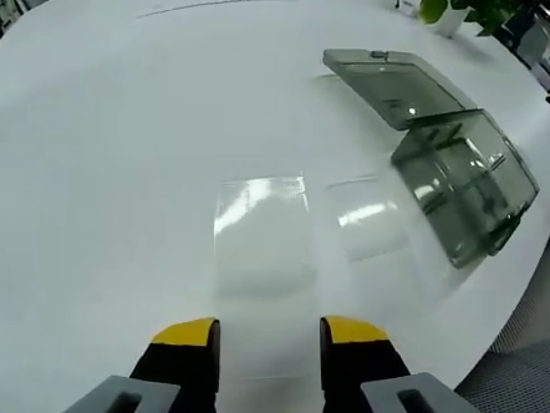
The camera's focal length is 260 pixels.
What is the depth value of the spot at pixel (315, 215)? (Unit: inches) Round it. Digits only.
7
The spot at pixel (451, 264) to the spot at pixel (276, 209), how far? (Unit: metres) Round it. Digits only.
0.15
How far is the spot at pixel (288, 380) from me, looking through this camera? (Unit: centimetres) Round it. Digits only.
12
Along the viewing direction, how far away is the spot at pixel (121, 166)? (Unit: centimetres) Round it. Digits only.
17
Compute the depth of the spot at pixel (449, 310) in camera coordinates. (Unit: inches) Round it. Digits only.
6
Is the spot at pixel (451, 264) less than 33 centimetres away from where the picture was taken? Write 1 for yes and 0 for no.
1
